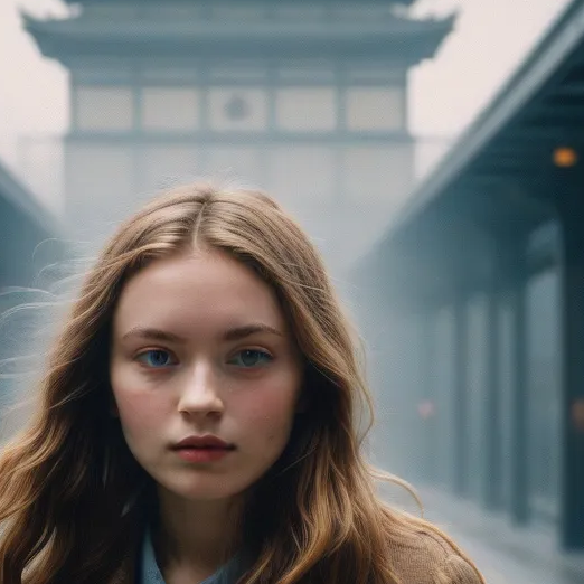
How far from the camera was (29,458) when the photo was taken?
2091 millimetres

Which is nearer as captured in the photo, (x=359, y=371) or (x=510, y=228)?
(x=359, y=371)

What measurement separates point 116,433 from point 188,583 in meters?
0.29

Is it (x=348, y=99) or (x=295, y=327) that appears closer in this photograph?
(x=295, y=327)

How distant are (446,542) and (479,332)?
74.9 feet

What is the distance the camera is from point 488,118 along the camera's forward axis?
13866 mm

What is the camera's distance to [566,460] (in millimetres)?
16119

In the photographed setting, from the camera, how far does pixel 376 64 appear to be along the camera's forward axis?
49.3 metres

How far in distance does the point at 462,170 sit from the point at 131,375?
1426 centimetres

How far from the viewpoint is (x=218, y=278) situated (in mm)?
1851

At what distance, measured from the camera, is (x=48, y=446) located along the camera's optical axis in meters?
2.08

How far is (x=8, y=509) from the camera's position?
2.06 m

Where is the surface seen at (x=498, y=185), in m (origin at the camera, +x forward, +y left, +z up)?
(17.76, -2.58, 1.33)

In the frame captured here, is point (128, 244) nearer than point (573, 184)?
Yes

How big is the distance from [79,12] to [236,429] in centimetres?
4799

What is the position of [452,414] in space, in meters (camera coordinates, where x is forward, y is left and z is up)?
(26.51, -3.03, -2.32)

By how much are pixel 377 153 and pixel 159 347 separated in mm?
45531

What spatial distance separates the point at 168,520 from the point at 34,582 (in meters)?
0.22

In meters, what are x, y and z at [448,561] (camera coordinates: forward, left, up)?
(1.90, -0.21, -0.37)

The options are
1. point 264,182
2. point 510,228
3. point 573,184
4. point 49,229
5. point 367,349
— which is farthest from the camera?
point 264,182

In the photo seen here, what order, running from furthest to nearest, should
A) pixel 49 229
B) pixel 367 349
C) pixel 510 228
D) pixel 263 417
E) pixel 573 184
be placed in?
pixel 49 229, pixel 510 228, pixel 573 184, pixel 367 349, pixel 263 417

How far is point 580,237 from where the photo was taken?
16212 mm

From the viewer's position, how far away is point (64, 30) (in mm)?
46353
